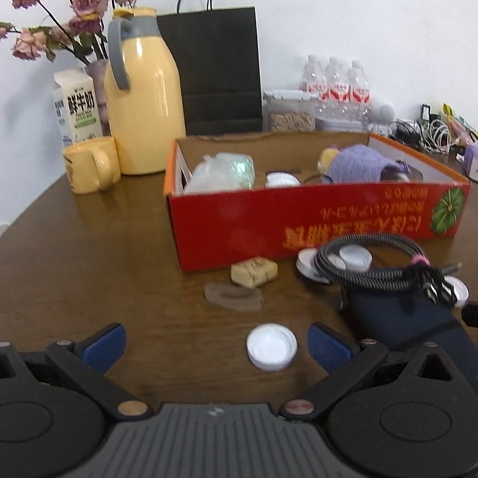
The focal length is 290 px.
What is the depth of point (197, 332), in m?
0.189
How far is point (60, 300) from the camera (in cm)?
22.2
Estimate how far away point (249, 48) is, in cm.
47.7
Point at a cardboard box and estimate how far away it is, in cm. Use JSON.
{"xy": [218, 229], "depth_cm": 21.5}
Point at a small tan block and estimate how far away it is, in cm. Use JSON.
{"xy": [258, 271], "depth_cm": 21.5}
